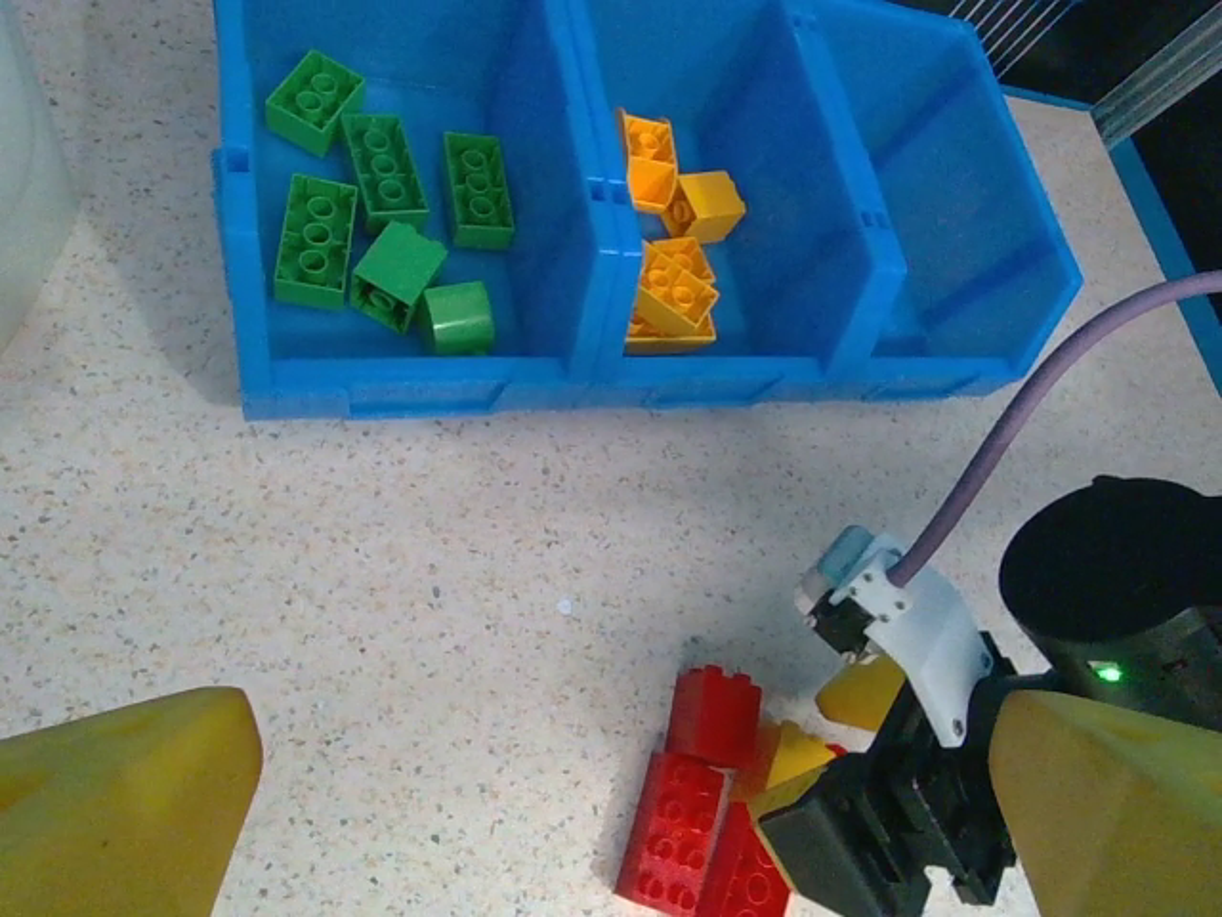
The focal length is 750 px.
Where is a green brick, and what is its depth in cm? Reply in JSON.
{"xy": [482, 214], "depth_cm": 41.4}
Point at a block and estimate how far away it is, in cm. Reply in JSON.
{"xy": [308, 106], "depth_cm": 39.7}
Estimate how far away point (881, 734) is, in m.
0.280
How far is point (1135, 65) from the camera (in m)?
0.741
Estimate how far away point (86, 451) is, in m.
0.316
